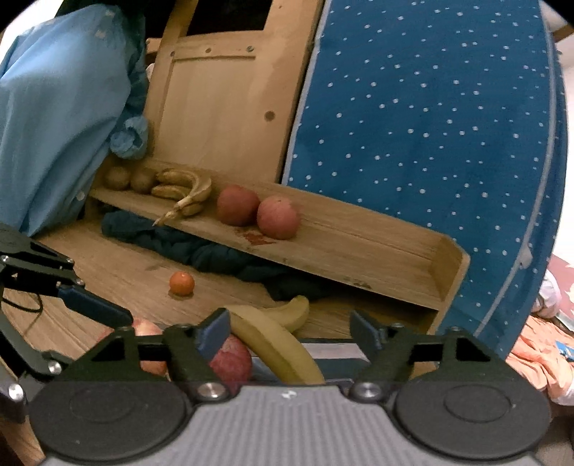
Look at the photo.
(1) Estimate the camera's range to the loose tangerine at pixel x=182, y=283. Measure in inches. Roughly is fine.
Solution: 12 in
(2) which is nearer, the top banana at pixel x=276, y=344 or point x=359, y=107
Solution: the top banana at pixel x=276, y=344
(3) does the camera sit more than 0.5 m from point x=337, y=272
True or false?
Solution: false
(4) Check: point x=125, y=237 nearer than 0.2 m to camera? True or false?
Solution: false
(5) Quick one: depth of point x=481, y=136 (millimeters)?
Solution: 300 mm
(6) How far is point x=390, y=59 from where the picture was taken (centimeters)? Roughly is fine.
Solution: 31 cm
